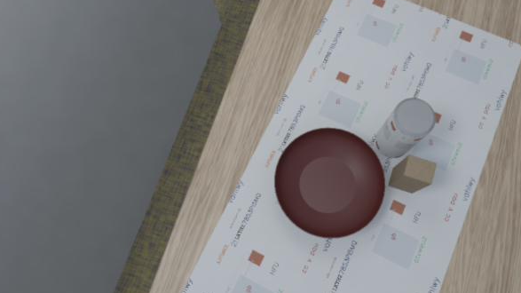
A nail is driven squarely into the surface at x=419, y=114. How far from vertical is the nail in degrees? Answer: about 0 deg
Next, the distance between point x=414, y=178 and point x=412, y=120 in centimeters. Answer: about 7.7 centimetres
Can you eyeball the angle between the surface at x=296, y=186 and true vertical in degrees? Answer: about 69 deg
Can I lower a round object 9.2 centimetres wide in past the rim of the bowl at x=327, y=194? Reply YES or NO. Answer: YES
